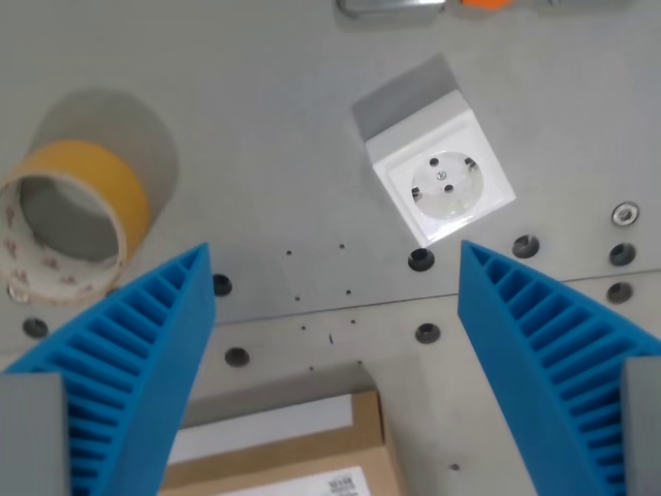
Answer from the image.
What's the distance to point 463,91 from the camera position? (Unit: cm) Point 463,91 sits about 37.6 cm away.
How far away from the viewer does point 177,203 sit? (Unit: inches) Roughly 15.9 in from the viewpoint.
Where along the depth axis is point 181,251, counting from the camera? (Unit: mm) That's 420 mm.
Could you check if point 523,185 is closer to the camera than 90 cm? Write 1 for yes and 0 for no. 1
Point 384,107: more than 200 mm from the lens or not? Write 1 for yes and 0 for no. 1
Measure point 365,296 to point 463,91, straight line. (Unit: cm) Approximately 15.2 cm.
